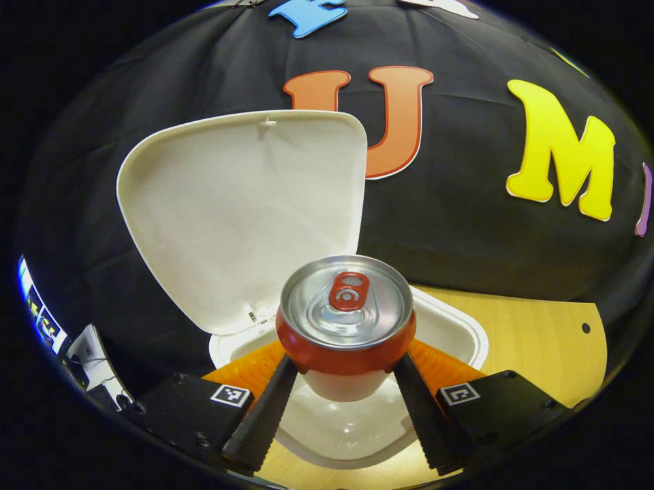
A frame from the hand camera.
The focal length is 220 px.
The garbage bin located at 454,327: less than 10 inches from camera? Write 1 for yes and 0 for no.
1
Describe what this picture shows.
A gripper with black and orange fingers holds a red and silver drink can over an open white container with a hinged lid, in front of a black cloth with colourful letters on it.
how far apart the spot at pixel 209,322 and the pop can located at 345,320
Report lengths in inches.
~5.4 inches
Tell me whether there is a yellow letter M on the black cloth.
Yes, there is.
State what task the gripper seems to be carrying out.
It seems to be putting a drink can into an open white container.
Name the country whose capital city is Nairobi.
Kenya
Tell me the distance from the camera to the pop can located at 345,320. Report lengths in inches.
It's 3.4 inches away.
